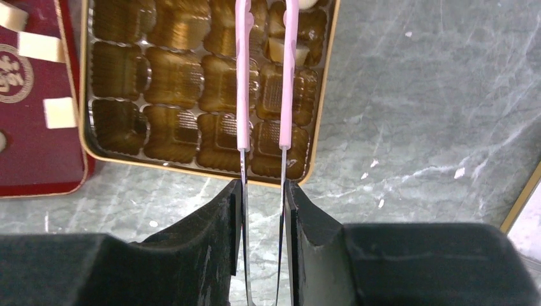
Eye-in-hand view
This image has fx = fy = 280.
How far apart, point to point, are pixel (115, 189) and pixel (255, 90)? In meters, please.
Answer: The distance is about 0.177 m.
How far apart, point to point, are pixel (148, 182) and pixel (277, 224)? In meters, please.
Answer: The distance is about 0.135 m.
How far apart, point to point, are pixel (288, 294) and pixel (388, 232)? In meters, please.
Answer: The distance is about 0.285 m.
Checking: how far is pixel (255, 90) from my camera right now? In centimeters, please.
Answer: Its depth is about 23.0 cm.
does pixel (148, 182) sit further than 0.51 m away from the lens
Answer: no
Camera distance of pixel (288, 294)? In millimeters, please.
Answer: It's about 284 mm away.
